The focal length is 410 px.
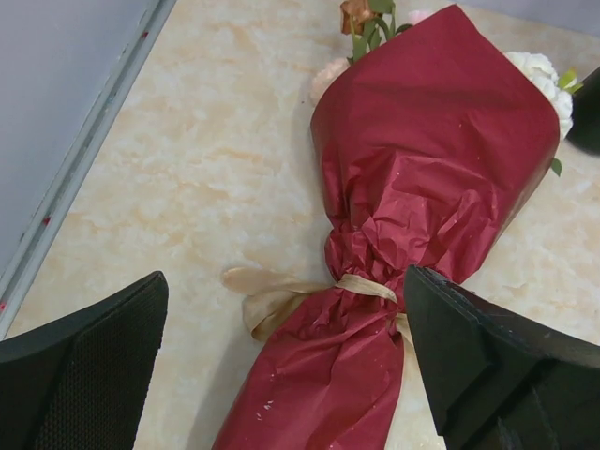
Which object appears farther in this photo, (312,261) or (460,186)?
(312,261)

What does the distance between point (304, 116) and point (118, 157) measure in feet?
0.690

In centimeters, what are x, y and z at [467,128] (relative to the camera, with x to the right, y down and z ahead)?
(14.6, -8.4, 35.6)

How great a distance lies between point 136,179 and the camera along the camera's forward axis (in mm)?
421

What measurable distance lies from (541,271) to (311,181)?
10.12 inches

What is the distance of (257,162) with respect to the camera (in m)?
0.441

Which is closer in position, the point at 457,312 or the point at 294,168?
the point at 457,312

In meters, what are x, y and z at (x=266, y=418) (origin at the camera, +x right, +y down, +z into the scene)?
(-0.024, 0.140, 0.291)

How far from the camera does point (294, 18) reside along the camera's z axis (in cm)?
52.8

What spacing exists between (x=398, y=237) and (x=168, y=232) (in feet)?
0.731

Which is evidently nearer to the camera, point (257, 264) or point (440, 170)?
point (440, 170)

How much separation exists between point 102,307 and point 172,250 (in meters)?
0.301

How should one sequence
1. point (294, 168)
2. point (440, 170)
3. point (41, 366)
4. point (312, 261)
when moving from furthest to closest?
point (294, 168), point (312, 261), point (440, 170), point (41, 366)

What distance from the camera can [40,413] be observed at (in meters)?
0.070

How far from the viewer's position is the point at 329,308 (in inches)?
12.99

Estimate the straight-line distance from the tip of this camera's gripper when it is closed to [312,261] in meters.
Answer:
0.256

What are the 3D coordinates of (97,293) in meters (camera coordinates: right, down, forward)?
(-0.190, 0.064, 0.372)

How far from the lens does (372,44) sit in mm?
425

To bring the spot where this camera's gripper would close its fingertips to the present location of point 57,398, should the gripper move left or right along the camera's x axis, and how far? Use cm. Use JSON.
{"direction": "left", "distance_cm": 4.3}

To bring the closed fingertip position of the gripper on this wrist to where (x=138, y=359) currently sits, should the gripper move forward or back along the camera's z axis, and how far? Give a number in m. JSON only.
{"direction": "back", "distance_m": 0.033}

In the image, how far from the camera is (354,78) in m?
0.391

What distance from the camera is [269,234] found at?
0.411 metres

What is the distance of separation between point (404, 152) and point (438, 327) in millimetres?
242

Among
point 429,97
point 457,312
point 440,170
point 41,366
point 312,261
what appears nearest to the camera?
point 41,366

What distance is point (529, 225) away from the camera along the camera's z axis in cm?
44.3

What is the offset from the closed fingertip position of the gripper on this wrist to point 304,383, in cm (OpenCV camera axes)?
(0.6, 9.8, 14.9)

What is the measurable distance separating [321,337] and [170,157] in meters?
0.254
